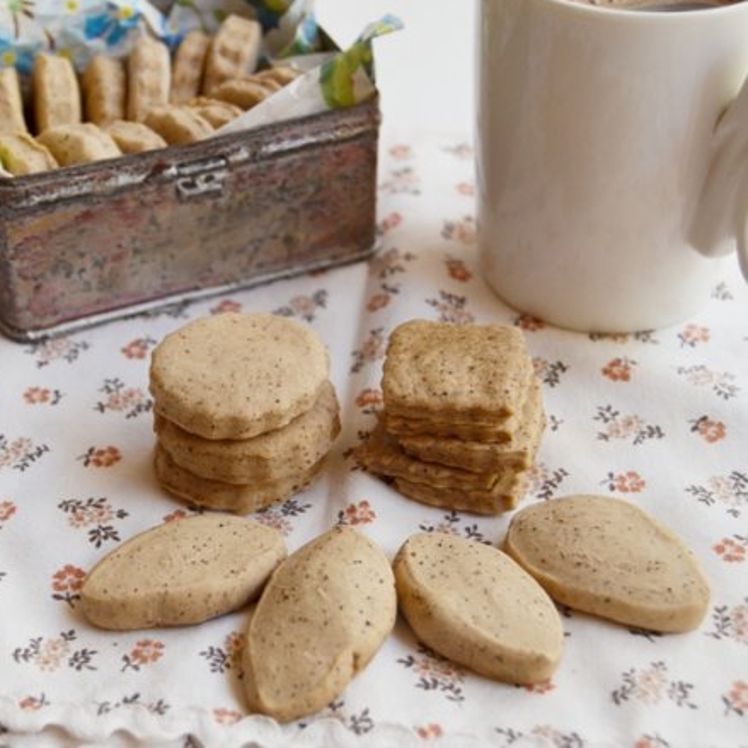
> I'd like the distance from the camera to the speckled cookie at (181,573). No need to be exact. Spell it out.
sixty-seven centimetres
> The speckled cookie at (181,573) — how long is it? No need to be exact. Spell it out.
six centimetres
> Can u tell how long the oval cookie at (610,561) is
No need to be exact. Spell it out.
six centimetres
